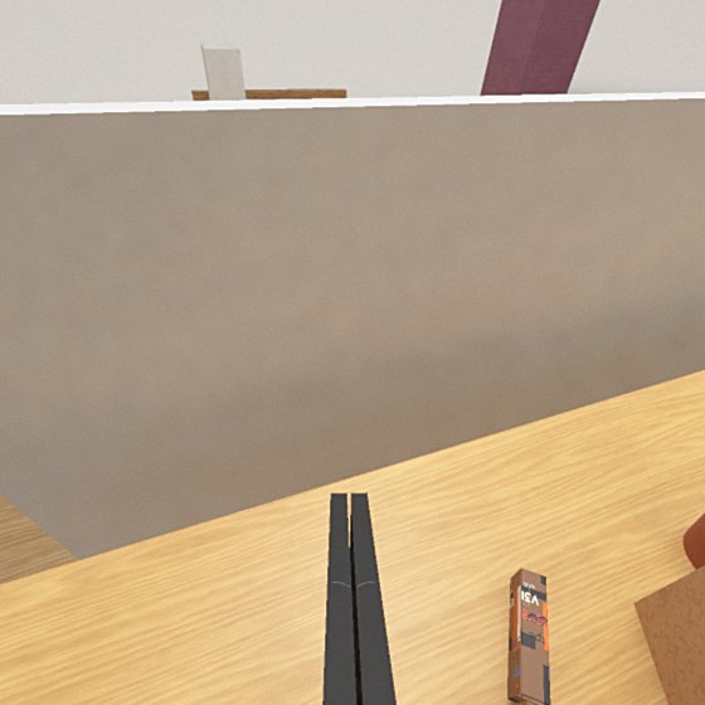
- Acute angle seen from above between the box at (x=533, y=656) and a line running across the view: 72 deg
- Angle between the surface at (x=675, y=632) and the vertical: 0 deg
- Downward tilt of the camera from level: 43 deg
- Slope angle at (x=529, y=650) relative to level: 0 deg
